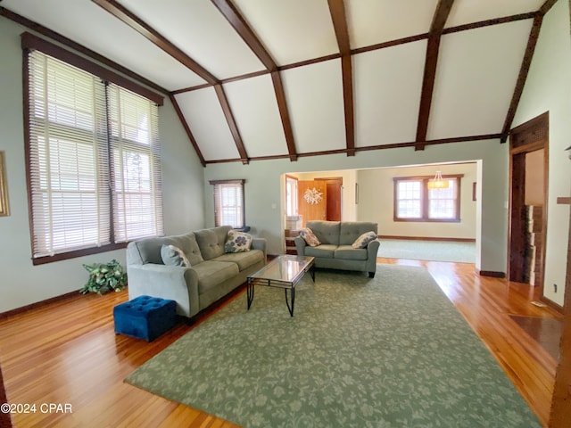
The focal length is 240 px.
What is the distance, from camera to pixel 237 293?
12.0ft

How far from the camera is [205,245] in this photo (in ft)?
12.7

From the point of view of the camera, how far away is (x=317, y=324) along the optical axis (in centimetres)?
267

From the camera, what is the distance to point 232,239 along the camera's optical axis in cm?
424

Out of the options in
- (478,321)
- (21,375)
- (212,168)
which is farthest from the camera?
(212,168)

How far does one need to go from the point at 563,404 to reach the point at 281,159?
542cm

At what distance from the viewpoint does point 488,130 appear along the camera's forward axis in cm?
431

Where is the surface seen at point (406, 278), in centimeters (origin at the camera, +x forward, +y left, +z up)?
(414, -211, -113)

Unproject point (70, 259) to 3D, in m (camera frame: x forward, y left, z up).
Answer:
(3.50, 3.17, -0.67)

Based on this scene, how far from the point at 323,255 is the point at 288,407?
2976 mm

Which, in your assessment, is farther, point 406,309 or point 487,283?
point 487,283

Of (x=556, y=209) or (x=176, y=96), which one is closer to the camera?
(x=556, y=209)

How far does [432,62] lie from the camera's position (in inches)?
142

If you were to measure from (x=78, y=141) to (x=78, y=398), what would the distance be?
345 cm

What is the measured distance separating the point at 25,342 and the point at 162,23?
4.02 meters

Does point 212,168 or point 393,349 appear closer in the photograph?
point 393,349

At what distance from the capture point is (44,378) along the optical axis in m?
1.92

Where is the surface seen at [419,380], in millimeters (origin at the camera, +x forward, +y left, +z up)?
(1843, -1045, -1294)

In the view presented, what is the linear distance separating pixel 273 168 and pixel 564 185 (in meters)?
4.79

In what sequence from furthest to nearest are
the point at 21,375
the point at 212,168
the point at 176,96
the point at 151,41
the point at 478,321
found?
1. the point at 212,168
2. the point at 176,96
3. the point at 151,41
4. the point at 478,321
5. the point at 21,375

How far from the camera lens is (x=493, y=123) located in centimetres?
420

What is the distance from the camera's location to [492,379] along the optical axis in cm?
185

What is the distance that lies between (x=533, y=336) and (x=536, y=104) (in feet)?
10.6
